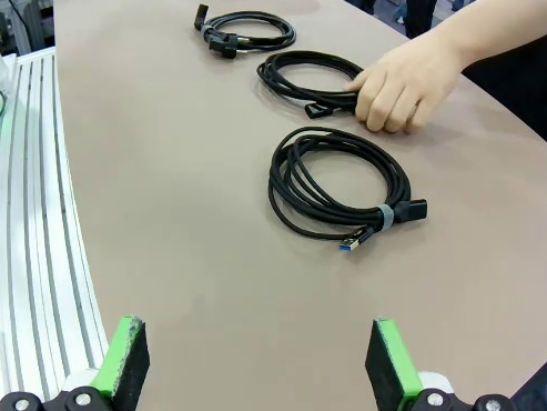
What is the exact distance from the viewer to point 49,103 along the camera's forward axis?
0.719 meters

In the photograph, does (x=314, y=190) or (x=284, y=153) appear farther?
(x=284, y=153)

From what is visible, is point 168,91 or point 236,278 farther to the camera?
point 168,91

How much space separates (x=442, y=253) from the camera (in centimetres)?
33.6

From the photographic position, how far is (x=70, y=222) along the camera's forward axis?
0.512 metres

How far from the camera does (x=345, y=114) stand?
470 millimetres

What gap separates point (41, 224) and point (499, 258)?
56.6 centimetres

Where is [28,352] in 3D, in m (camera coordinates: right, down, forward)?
(-0.276, 0.167, 0.376)

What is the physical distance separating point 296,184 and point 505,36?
320 mm

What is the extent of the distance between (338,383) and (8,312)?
1.312 feet

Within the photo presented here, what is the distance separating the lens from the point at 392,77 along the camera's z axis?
42.5 centimetres

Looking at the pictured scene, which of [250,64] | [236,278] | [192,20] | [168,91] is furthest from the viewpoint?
[192,20]

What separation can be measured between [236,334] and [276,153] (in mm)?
183

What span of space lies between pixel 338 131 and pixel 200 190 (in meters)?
0.158

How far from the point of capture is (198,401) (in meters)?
0.236

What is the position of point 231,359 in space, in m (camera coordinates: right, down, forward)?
(-0.028, 0.104, 0.259)

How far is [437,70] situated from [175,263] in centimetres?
34.8

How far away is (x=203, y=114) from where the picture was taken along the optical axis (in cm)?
45.0

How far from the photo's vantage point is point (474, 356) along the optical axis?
268 mm

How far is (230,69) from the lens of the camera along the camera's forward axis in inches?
20.88

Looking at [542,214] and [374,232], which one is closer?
[374,232]

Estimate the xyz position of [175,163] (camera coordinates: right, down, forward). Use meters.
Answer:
(-0.096, -0.042, 0.390)

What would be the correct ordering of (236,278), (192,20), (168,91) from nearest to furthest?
(236,278) < (168,91) < (192,20)
